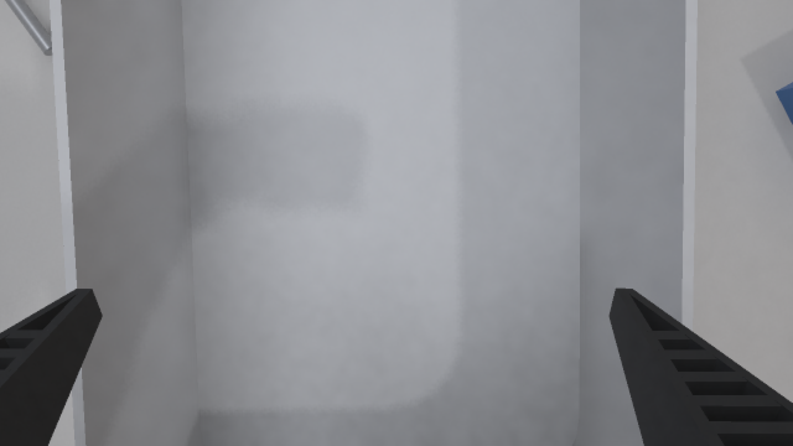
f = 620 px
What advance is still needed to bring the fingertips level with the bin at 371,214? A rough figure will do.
8 cm in the pointing direction.
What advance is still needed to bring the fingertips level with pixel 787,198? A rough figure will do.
9 cm in the pointing direction.
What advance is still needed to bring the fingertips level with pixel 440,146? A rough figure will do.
9 cm in the pointing direction.
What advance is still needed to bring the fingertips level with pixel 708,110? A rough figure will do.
10 cm in the pointing direction.
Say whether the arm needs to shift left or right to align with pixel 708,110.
Pixel 708,110? right.
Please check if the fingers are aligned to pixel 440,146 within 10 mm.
No
